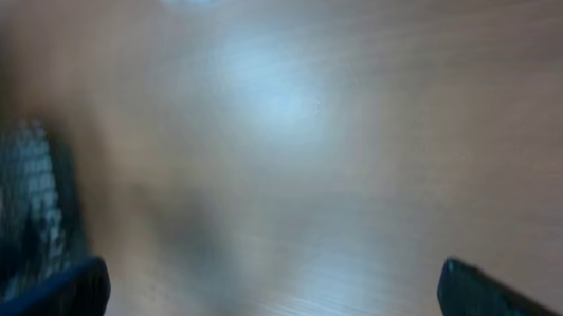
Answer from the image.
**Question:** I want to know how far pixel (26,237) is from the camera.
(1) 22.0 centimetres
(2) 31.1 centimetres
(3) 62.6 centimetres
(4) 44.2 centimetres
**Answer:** (3)

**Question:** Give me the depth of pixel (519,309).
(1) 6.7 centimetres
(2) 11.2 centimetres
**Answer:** (1)

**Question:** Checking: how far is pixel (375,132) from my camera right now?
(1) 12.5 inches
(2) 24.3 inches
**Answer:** (1)

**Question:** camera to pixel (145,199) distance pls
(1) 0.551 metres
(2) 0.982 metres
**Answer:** (1)

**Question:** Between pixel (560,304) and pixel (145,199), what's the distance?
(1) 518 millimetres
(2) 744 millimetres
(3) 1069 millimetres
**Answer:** (1)

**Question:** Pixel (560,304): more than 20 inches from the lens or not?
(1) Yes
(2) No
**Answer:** (2)

